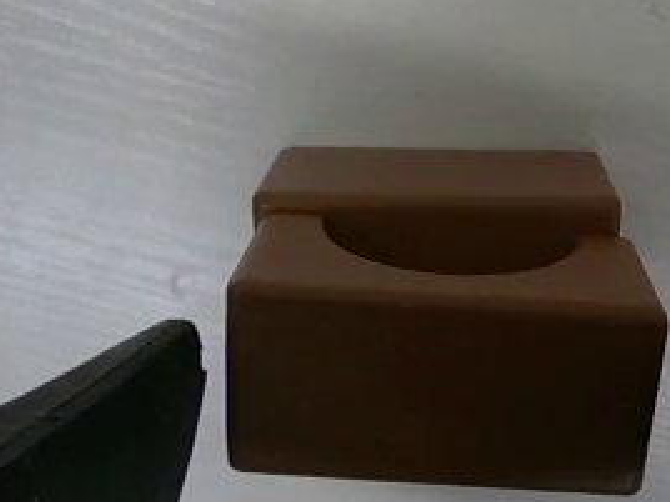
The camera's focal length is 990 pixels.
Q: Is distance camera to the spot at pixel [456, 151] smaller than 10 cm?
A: nope
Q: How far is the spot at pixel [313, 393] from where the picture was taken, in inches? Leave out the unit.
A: 5.3
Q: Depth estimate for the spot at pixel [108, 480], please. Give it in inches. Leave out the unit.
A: 4.7
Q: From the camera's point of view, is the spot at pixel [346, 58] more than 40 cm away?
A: nope
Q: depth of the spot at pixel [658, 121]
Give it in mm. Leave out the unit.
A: 175
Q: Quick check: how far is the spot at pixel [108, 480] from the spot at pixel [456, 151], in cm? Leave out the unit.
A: 9.0
